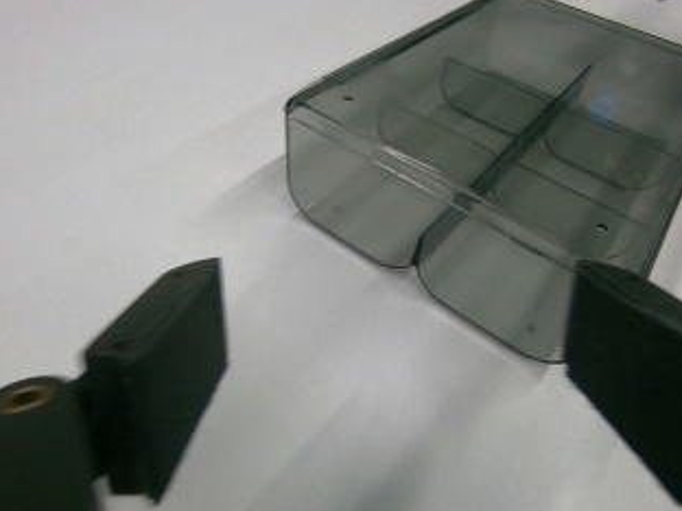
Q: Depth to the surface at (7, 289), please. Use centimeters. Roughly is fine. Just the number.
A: 16
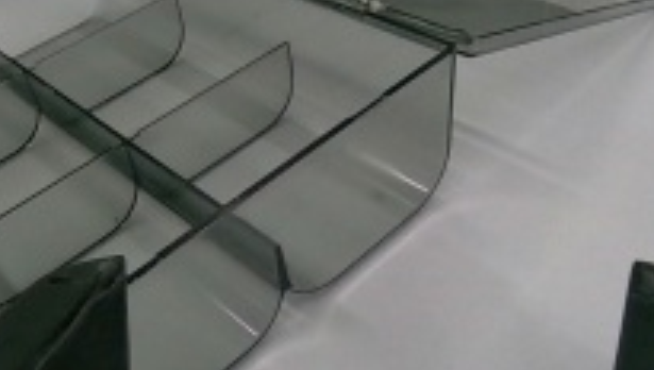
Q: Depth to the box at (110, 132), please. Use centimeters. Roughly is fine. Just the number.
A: 19
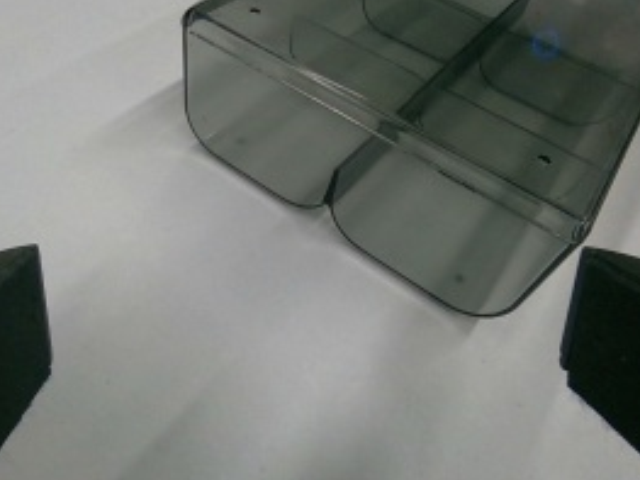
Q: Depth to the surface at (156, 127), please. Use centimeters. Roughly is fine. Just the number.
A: 19
